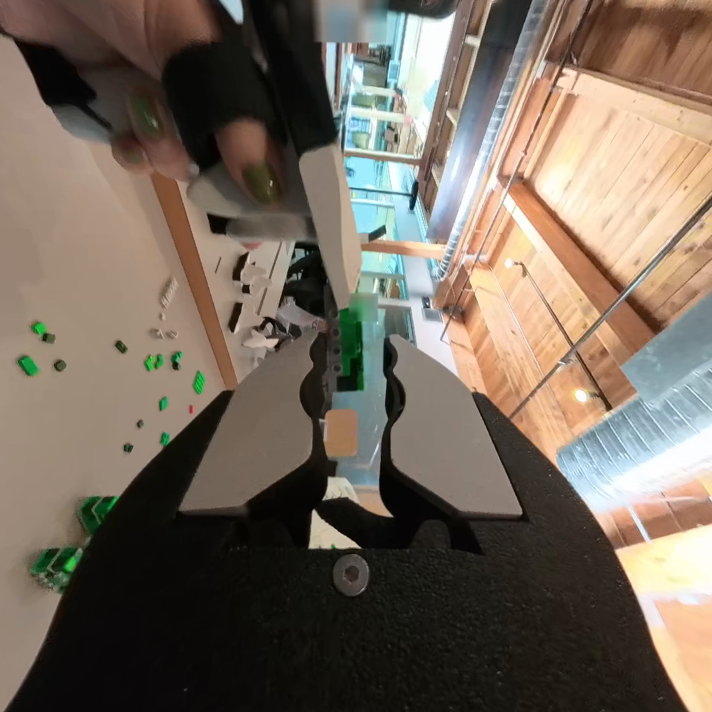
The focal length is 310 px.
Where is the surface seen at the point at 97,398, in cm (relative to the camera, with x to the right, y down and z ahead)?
(-27.2, 4.4, 32.5)

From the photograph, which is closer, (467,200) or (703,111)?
(703,111)

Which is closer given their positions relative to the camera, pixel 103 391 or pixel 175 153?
pixel 175 153

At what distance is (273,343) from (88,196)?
19.35 inches

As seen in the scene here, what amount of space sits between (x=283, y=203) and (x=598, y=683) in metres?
0.139

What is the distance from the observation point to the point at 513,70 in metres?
3.490

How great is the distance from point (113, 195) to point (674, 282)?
340.6cm

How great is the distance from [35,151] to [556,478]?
0.390 m

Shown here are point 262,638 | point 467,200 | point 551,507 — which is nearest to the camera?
point 262,638

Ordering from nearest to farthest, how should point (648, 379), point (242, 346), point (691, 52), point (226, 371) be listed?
1. point (226, 371)
2. point (242, 346)
3. point (648, 379)
4. point (691, 52)

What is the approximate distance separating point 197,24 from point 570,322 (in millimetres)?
4084

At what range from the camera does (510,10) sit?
3.508 m

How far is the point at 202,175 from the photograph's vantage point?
0.373ft

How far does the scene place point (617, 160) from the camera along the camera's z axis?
2.970 m

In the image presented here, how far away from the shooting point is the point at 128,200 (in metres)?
0.350

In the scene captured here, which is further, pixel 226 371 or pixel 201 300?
pixel 226 371

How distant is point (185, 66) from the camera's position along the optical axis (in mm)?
95

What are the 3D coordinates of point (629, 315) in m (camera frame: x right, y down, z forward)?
(2.275, -0.331, 2.599)

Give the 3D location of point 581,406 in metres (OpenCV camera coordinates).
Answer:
(2.284, 0.509, 3.146)

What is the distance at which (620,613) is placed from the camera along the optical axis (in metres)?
0.048

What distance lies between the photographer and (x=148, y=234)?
392mm

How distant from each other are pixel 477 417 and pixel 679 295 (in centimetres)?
331.4

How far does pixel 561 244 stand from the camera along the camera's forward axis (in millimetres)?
3350
